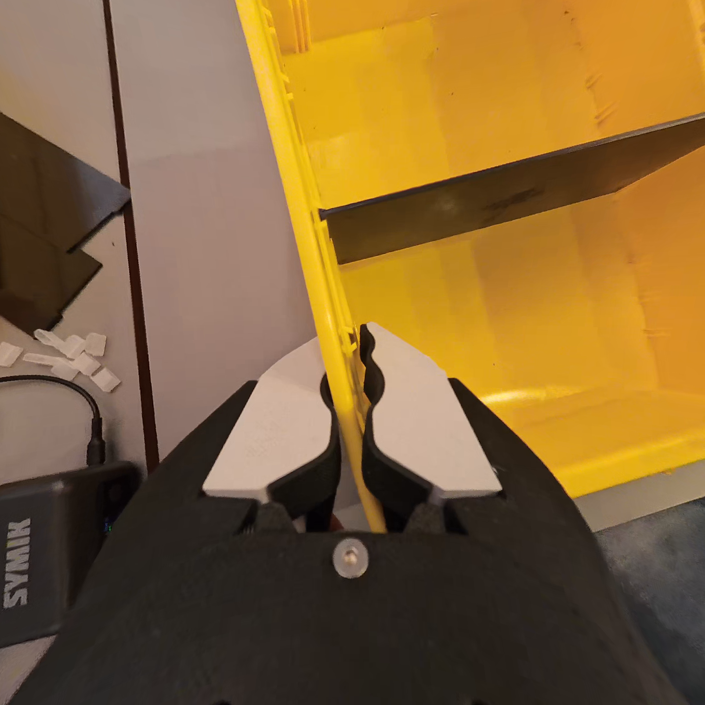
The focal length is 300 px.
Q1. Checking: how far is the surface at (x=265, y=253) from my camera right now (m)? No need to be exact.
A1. The surface at (x=265, y=253) sits about 0.24 metres away.

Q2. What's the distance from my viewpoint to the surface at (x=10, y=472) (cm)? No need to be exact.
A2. 20 centimetres from the camera.

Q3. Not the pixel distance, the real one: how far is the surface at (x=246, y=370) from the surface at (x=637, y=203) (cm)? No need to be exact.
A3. Best guess: 28 centimetres.

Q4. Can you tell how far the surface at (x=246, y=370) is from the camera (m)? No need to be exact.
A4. Maybe 0.22 metres.

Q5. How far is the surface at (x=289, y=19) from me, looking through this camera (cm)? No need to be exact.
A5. Somewhere near 16 centimetres.

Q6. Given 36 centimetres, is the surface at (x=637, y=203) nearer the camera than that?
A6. yes

